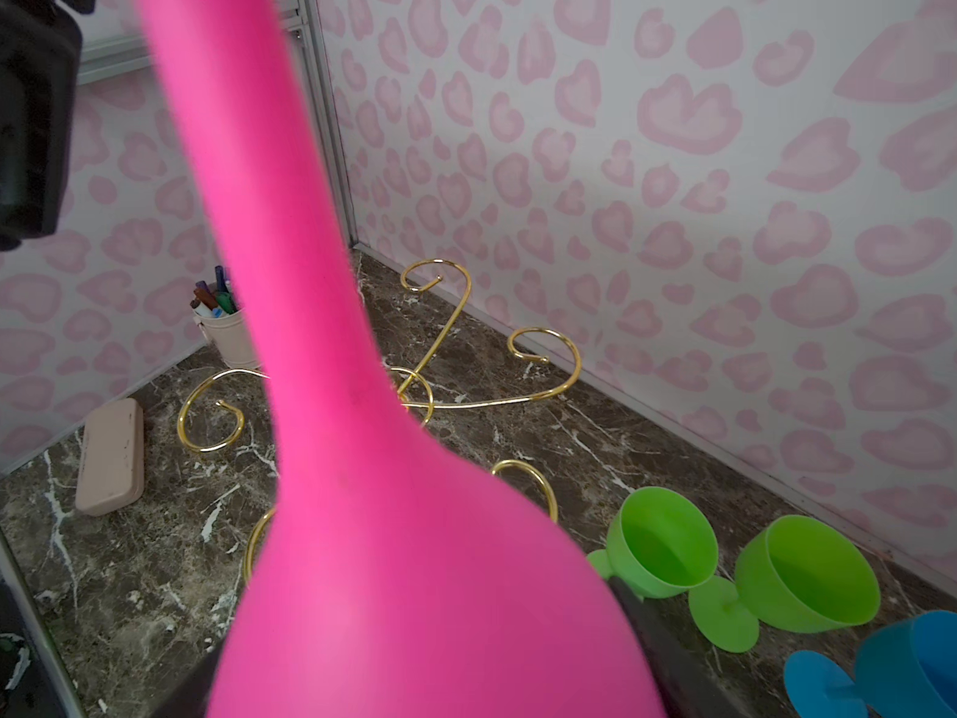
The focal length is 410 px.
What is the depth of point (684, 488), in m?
0.566
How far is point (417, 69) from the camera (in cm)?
60.6
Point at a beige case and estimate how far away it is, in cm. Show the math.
Pixel: (110, 484)
Endpoints: (106, 512), (120, 400)
Size in pixels = √((120 - 106)² + (512 - 400)²) = 113 px
Actual size ≈ 16.5 cm
Distance from the camera = focal length · actual size / size in pixels = 410 · 16.5 / 113 = 59.9 cm
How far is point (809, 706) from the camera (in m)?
0.420
